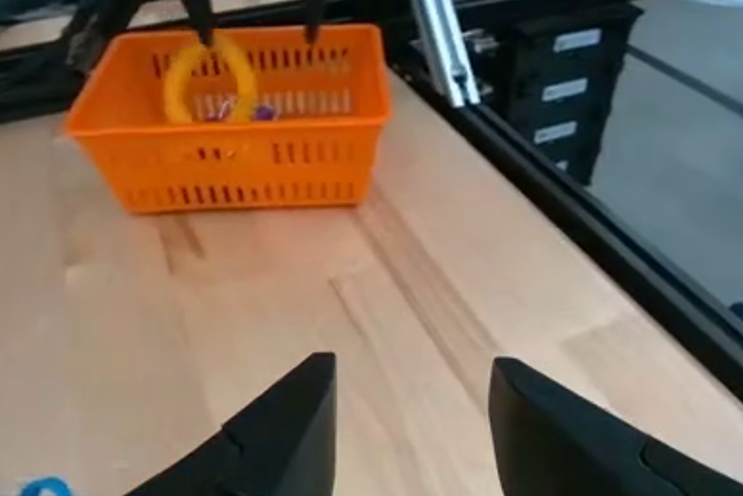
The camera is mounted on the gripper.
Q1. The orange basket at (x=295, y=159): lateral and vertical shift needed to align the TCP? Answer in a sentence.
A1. The alignment correction needed for the orange basket in the end effector's frame is 3.6 centimetres to the left and 0.6 centimetres up.

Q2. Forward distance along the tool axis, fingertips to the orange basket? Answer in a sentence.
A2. Measured along the approach axis, the fingertips are short of the orange basket by 19.2 centimetres.

